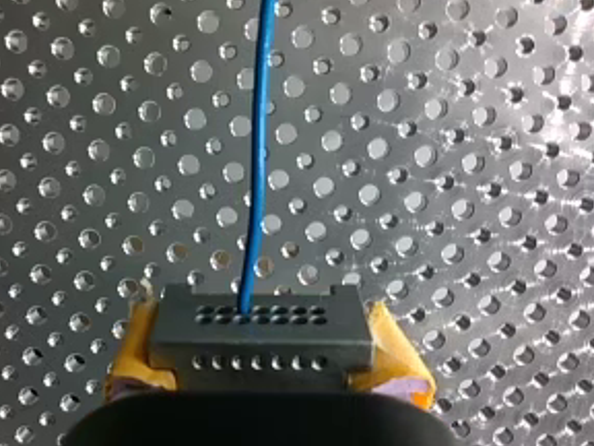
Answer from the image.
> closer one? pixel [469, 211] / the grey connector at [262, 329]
the grey connector at [262, 329]
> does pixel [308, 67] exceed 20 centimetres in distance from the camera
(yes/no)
Yes.
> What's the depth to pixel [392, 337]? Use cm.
Roughly 12.4 centimetres.
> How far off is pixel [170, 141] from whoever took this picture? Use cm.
27.0 centimetres, roughly.
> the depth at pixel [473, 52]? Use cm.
Its depth is about 26.5 centimetres.
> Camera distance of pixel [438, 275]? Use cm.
Close to 27.9 centimetres.
